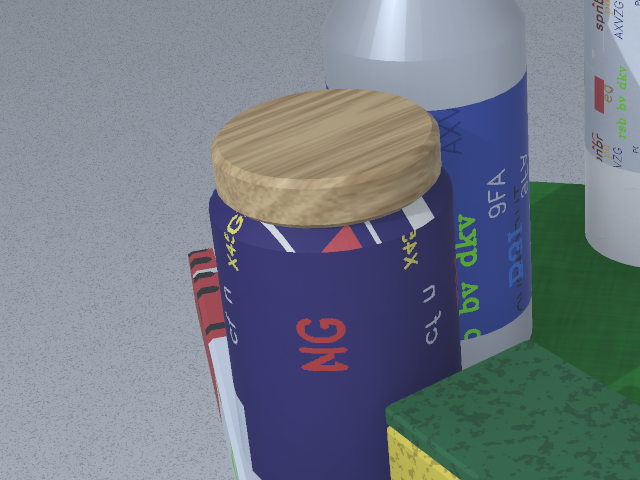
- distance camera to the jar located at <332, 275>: 1.3 ft
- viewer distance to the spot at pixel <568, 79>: 7.7 ft
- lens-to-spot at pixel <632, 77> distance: 1.7 ft
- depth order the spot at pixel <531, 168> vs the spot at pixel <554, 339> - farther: the spot at pixel <531, 168>
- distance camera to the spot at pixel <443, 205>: 1.4 ft
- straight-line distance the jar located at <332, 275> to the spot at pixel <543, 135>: 6.0 ft
